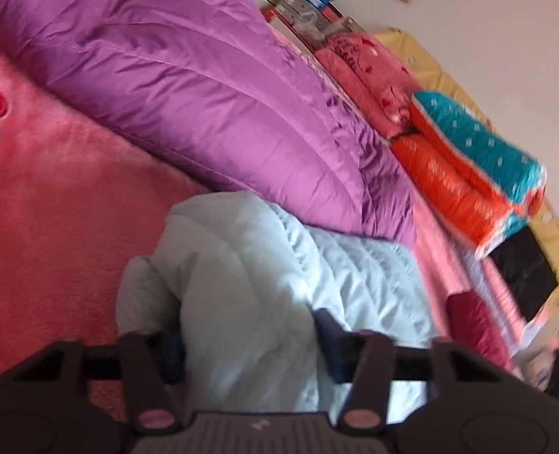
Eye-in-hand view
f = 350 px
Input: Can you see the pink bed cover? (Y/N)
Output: Y.
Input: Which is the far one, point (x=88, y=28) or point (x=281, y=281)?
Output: Point (x=88, y=28).
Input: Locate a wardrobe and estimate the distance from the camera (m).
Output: No wardrobe in view, so I can't say.
